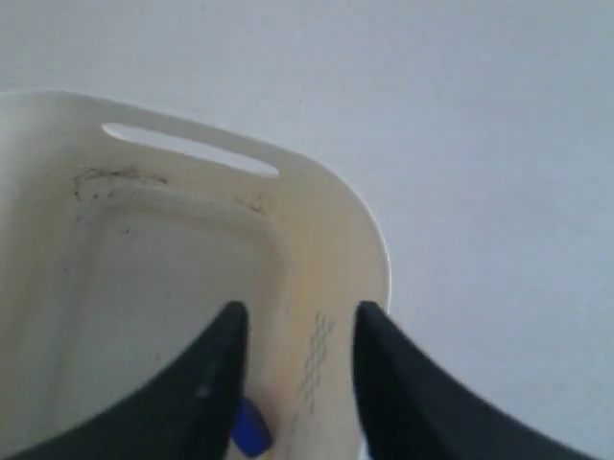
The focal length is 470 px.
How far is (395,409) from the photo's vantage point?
0.309 ft

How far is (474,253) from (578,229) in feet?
0.270

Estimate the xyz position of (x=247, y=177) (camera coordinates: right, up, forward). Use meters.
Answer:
(-0.037, 0.021, 0.305)

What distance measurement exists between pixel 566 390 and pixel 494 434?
33.0 cm

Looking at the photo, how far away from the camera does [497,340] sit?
0.333m

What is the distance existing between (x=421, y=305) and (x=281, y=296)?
0.098m

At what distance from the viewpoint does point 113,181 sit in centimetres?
29.8

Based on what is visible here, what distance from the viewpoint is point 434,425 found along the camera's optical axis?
7.1 cm

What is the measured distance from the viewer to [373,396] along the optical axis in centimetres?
11.1

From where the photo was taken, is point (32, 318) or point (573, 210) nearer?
point (32, 318)

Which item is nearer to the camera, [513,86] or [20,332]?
[20,332]

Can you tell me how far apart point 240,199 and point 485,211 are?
17.3 cm

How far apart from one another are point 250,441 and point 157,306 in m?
0.100

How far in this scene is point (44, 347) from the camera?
0.944ft

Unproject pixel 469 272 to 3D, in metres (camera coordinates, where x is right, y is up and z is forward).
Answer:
(0.115, -0.044, 0.333)

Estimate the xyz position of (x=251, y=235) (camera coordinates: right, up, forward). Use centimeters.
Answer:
(-3.5, -1.6, 30.8)

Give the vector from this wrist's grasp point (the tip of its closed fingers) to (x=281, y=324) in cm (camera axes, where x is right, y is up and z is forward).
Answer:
(-1.5, -4.2, 18.4)

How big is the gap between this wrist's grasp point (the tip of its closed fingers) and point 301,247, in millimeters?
190

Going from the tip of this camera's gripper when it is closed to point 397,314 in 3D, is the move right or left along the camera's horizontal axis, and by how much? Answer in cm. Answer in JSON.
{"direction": "right", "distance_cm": 6.3}

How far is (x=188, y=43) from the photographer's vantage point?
312 mm

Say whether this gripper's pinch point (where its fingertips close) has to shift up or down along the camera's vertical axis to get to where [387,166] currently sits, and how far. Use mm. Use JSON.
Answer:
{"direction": "up", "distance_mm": 63}

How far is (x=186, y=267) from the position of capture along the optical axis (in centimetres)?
30.2

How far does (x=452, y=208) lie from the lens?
334 millimetres

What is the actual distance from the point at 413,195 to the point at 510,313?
10.9cm
